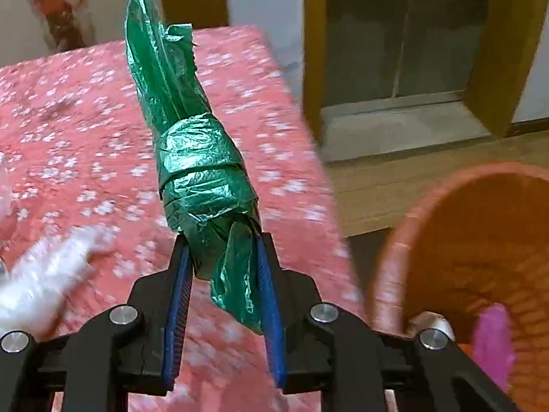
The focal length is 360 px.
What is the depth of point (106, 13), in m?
0.845
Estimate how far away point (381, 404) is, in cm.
4.9
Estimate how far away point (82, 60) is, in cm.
42.5
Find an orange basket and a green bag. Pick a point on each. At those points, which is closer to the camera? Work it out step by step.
Orange basket: pixel (517, 236), depth: about 26.0 cm
Green bag: pixel (208, 196), depth: about 11.0 cm
Compare the depths: 11.0 < 26.0
Closer to the camera: green bag
